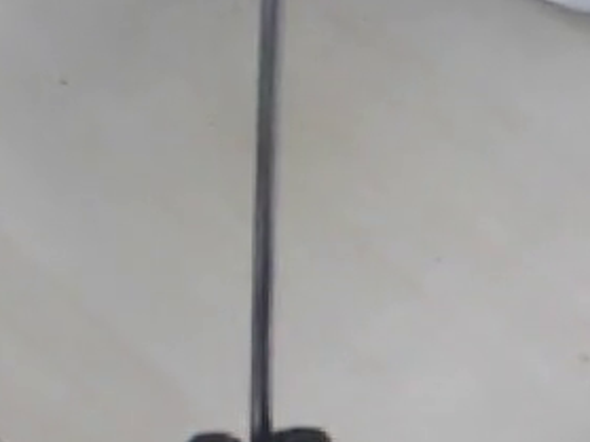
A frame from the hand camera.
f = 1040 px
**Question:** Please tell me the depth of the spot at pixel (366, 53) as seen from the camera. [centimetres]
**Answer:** around 21.2 centimetres

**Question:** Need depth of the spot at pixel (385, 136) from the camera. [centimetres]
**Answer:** around 21.5 centimetres

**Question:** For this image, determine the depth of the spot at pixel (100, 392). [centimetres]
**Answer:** around 23.8 centimetres

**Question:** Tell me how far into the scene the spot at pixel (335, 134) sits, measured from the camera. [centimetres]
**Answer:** around 21.7 centimetres

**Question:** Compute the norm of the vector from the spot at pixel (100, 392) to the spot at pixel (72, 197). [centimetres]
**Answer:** around 4.6 centimetres

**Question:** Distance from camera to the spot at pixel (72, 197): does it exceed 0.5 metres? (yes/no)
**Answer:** no

